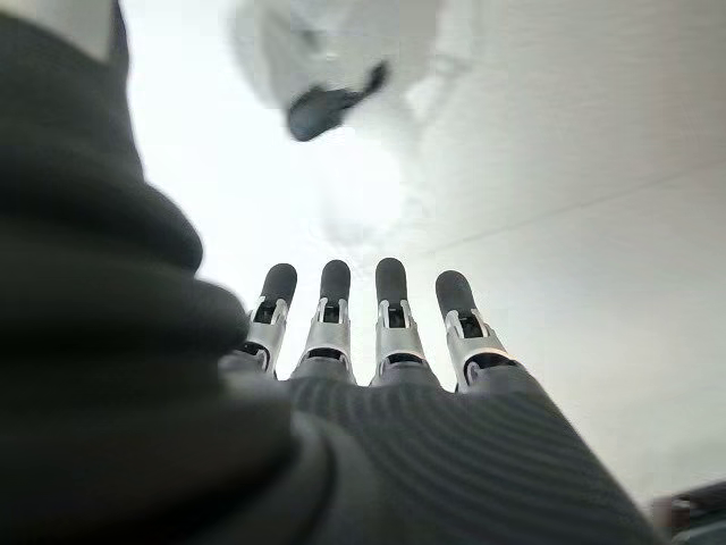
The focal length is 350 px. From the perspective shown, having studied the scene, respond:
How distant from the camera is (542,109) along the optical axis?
559 mm

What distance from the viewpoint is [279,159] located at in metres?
0.575

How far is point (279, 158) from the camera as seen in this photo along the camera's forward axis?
57.5 centimetres

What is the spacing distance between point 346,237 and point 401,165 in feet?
0.492

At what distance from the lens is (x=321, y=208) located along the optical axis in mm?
598

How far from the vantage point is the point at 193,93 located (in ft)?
1.813

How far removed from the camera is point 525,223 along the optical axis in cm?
61.0

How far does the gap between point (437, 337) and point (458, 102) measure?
409 millimetres

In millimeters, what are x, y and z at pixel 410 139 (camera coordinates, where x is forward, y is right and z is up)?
(568, 114, 176)

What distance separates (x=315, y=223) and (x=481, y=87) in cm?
32.8

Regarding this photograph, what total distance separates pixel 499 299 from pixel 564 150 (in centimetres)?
26.6

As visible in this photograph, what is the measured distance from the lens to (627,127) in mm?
567

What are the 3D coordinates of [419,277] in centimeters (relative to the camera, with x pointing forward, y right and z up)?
(63.8, 14.5, -5.0)

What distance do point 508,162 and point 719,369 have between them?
0.588m

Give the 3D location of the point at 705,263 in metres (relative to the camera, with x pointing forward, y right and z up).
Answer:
(0.629, 0.632, -0.025)

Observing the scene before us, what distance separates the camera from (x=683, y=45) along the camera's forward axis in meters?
0.534

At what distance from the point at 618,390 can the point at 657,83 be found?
21.45 inches

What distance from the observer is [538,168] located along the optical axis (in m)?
0.584
